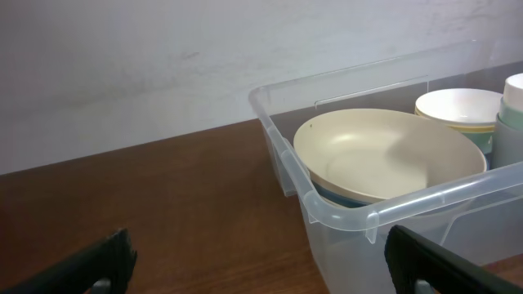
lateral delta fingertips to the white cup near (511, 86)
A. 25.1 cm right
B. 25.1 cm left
A
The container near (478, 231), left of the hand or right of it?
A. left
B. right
B
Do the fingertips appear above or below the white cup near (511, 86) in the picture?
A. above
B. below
B
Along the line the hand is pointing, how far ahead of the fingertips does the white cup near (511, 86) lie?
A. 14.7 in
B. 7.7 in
B
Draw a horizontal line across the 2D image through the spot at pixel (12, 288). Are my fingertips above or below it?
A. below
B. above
B
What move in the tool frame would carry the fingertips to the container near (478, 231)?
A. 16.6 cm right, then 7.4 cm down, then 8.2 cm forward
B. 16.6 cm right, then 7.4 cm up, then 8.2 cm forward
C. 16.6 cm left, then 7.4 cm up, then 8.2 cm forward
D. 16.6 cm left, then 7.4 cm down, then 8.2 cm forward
A
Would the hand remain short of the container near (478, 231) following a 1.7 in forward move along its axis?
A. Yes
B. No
A
